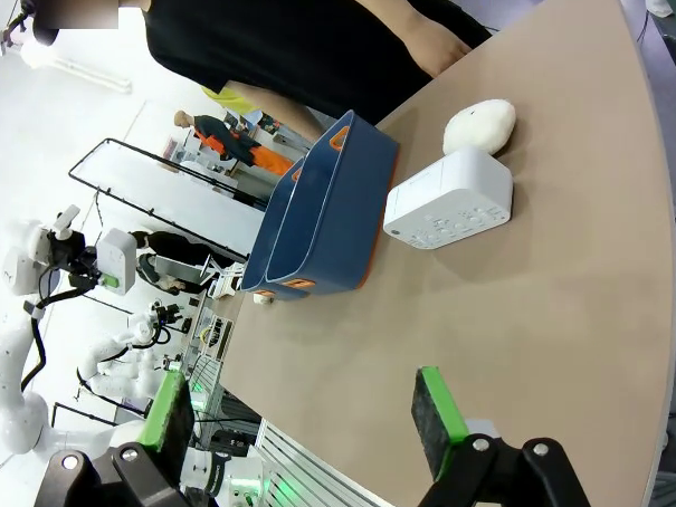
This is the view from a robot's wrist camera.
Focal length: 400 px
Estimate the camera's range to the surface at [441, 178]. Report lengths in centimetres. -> 34.8 centimetres
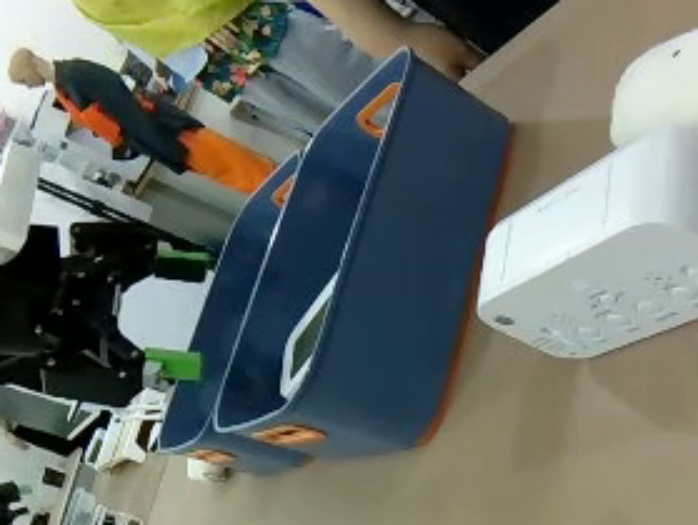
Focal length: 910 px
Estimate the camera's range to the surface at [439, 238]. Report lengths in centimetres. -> 58.0 centimetres
